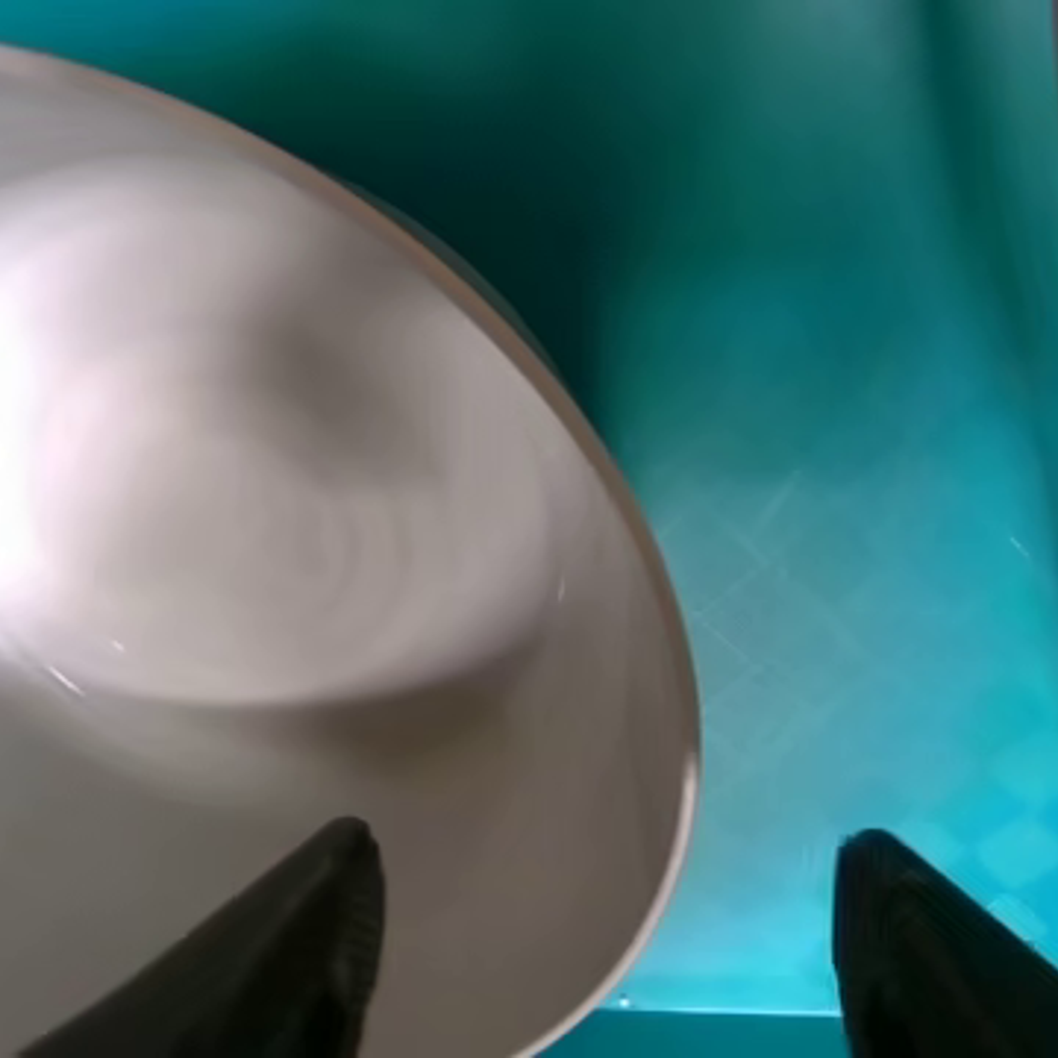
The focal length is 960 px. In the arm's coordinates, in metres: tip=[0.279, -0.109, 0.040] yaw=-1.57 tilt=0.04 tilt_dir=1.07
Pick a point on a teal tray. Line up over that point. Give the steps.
Teal tray: at (850, 442)
Spot straight below the gripper: (610, 802)
Error right in the picture ≈ 0.029 m
Error up in the picture ≈ 0.030 m
Picture right, in the arm's axes = (cos(yaw), sin(yaw)) = (cos(-1.57), sin(-1.57)) = (0.001, -1.000)
Picture up, in the arm's axes = (-sin(yaw), cos(yaw)) = (1.000, 0.001)
Move = error right × picture right + error up × picture up = 0.029 × (0.001, -1.000) + 0.030 × (1.000, 0.001) = (0.030, -0.029) m
Target = tip + move = (0.279, -0.109) + (0.030, -0.029) = (0.309, -0.138) m
Length of the move = √(0.030² + (-0.029)²) = 0.042 m
Lined up before the move (within 0.02 m)? 0.042 ≥ 0.02, so no
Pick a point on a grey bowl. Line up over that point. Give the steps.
Grey bowl: at (113, 530)
Spot straight below the gripper: (610, 802)
Error right in the picture ≈ -0.069 m
Error up in the picture ≈ 0.016 m
Picture right, in the arm's axes = (cos(yaw), sin(yaw)) = (cos(-1.57), sin(-1.57)) = (0.001, -1.000)
Picture up, in the arm's axes = (-sin(yaw), cos(yaw)) = (1.000, 0.001)
Move = error right × picture right + error up × picture up = -0.069 × (0.001, -1.000) + 0.016 × (1.000, 0.001) = (0.016, 0.069) m
Target = tip + move = (0.279, -0.109) + (0.016, 0.069) = (0.295, -0.040) m
Length of the move = √(0.016² + 0.069²) = 0.071 m
Lined up before the move (within 0.02 m)? 0.071 ≥ 0.02, so no
